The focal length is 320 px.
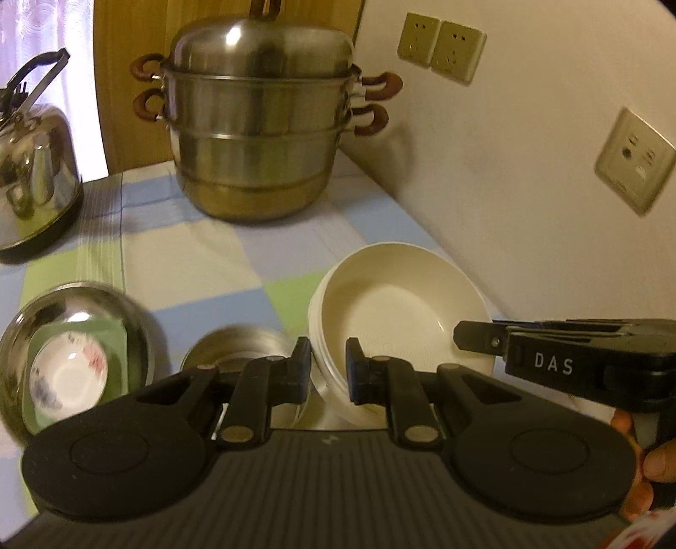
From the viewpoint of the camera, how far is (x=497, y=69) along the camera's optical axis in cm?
31.4

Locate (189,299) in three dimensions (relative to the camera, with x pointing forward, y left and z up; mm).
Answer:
(337, 161, -36)

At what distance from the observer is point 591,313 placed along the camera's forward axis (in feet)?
0.934

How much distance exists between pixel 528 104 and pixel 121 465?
45.6 cm

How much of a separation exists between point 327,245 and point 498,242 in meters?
0.245

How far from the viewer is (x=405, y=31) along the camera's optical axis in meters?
0.415

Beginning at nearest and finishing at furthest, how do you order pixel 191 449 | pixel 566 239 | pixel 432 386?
1. pixel 191 449
2. pixel 432 386
3. pixel 566 239

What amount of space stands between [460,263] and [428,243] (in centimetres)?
6.1

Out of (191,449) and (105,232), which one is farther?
(105,232)

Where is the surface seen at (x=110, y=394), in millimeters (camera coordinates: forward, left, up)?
(233, 212, -123)

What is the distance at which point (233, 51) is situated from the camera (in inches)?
10.71

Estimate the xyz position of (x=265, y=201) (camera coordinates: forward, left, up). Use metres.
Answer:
(0.404, 0.085, 0.087)

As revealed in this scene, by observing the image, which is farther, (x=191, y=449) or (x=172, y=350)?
(x=172, y=350)

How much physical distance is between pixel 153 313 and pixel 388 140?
1.581 ft

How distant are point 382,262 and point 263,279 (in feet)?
0.687

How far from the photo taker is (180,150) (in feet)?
1.201

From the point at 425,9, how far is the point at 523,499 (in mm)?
580

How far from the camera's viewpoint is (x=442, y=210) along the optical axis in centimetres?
48.0

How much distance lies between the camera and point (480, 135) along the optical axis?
1.241 feet

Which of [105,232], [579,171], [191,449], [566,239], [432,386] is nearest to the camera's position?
[191,449]

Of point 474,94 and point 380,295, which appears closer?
point 380,295

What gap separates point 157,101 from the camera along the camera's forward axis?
0.388 m

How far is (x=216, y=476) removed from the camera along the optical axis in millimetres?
46
